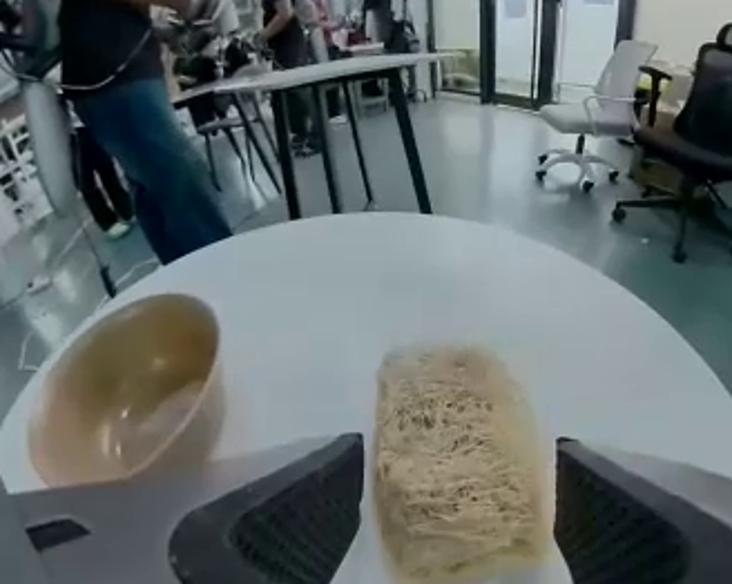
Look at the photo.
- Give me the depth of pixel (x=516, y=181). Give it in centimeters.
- 177.1 centimeters.
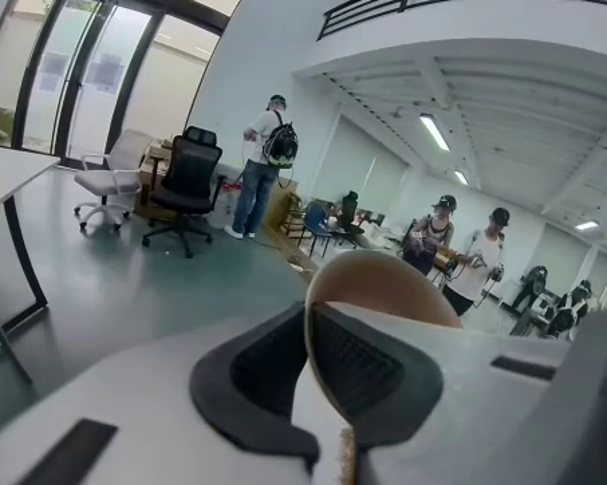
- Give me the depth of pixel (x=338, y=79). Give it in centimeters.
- 266.6 centimeters.
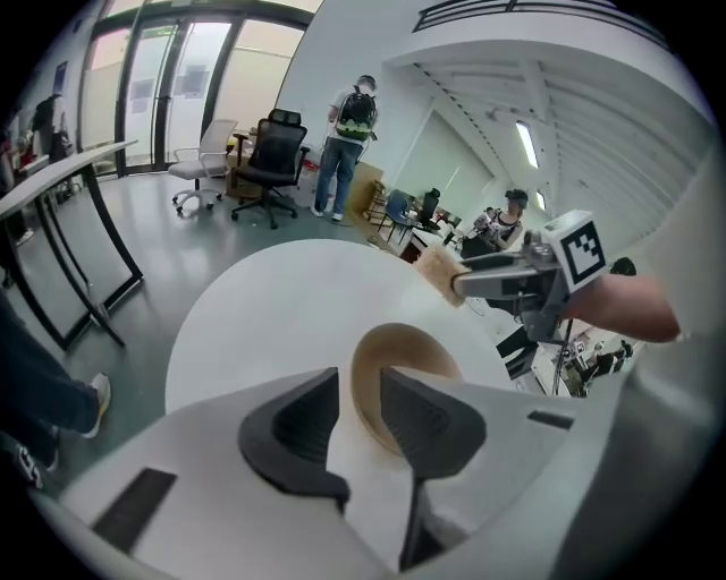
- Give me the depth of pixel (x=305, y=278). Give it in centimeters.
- 23.8 centimeters.
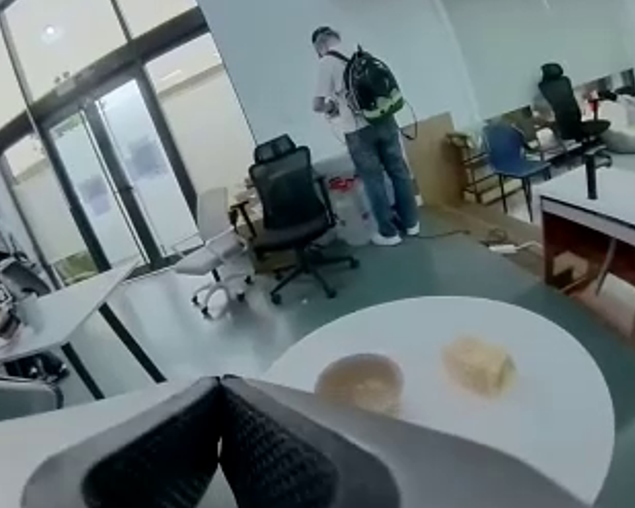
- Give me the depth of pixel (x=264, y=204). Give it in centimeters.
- 231.4 centimeters.
